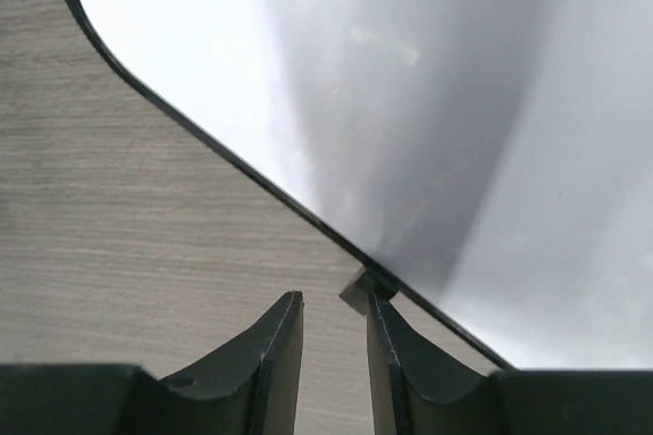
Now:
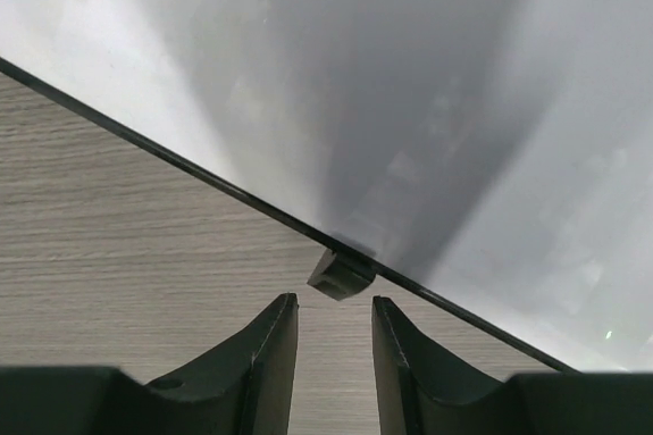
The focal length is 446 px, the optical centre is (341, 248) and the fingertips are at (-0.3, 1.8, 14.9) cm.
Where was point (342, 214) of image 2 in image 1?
[383, 237]
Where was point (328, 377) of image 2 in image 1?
[360, 403]
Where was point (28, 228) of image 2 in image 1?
[124, 227]
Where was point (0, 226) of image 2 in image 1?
[101, 222]
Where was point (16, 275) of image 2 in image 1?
[102, 267]
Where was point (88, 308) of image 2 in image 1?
[155, 305]
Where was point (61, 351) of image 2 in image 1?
[122, 343]
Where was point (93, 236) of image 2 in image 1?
[176, 240]
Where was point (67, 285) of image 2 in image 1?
[143, 282]
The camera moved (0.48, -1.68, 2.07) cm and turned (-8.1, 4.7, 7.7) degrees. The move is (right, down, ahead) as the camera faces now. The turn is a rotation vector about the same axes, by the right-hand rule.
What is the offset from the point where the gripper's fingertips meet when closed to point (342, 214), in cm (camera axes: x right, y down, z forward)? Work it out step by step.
Match in image 1: (383, 237)
Lens distortion: small
Corrected for the turn = (383, 237) rotated by (8.1, -4.7, -7.7) degrees = (341, 170)
Shift in y = 170 − 214 = -44 px
Pixels from centre = 170 − 248 = -78 px
Depth = (focal length × move down − pixels from centre × move ahead) ÷ shift = (446 × (-1.68) − (-78) × 2.07) ÷ (-44) = (-749.28 − (-161.46)) ÷ (-44) = -587.82 ÷ (-44) = 13.4 cm
Right of the camera = (x − centre x) × depth ÷ focal length = (342 − 341) × 13.4 ÷ 446 = 0.0 cm
Down from the camera = (y − centre y) × depth ÷ focal length = (214 − 248) × 13.4 ÷ 446 = -1.0 cm
From the fingertips = (right, down, depth) − fingertips = (0.0, -1.0, 13.4) − (-0.3, 1.8, 14.9) = (0.3, -2.8, -1.5) cm
Between the fingers? no
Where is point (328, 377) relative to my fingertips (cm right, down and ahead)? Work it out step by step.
Match in image 1: (360, 403)
Lens distortion: small
Corrected for the turn = (360, 403) rotated by (8.1, -4.7, -7.7) degrees = (339, 334)
Shift in y = 334 − 377 = -43 px
Pixels from centre = 334 − 248 = 86 px
Depth = (focal length × move down − pixels from centre × move ahead) ÷ shift = (446 × (-1.68) − 86 × 2.07) ÷ (-43) = (-749.28 − 178.02) ÷ (-43) = -927.3 ÷ (-43) = 21.6 cm
Right of the camera = (x − centre x) × depth ÷ focal length = (328 − 341) × 21.6 ÷ 446 = -0.6 cm
Down from the camera = (y − centre y) × depth ÷ focal length = (377 − 248) × 21.6 ÷ 446 = 6.2 cm
From the fingertips = (right, down, depth) − fingertips = (-0.6, 6.2, 21.6) − (-0.3, 1.8, 14.9) = (-0.3, 4.4, 6.7) cm
Between the fingers? no
